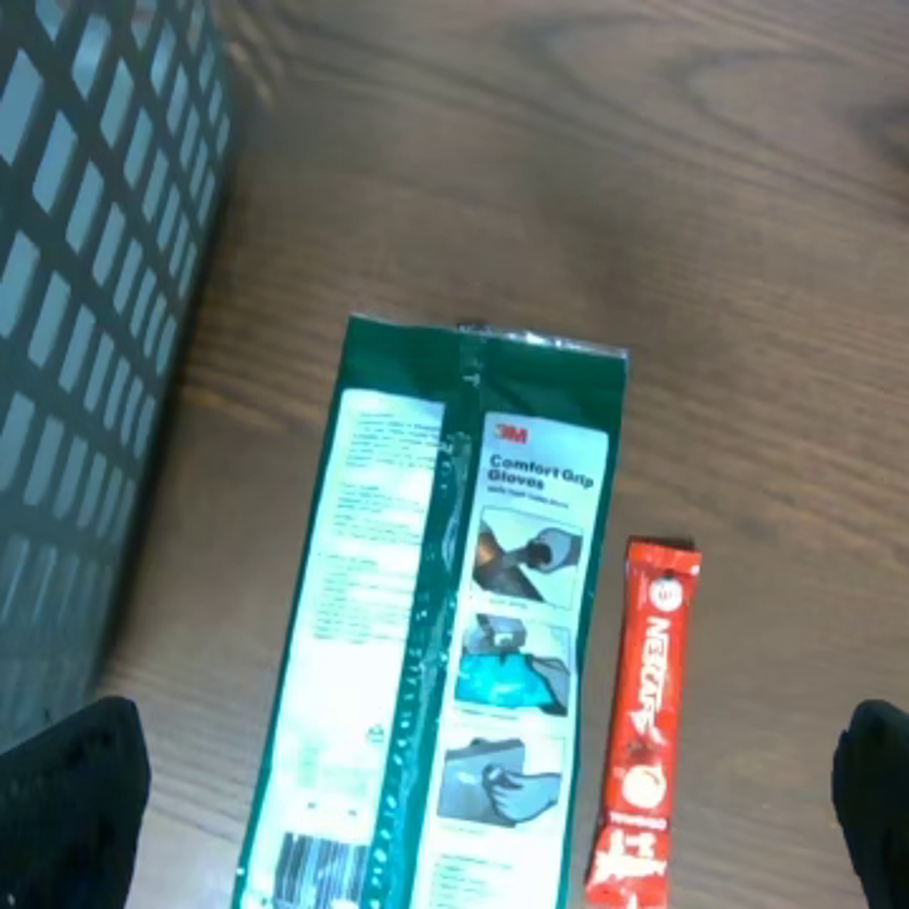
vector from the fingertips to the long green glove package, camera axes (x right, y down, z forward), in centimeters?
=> (-2.8, 10.7, 24.6)
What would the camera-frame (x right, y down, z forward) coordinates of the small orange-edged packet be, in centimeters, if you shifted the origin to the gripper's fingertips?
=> (8.4, 3.4, 27.7)
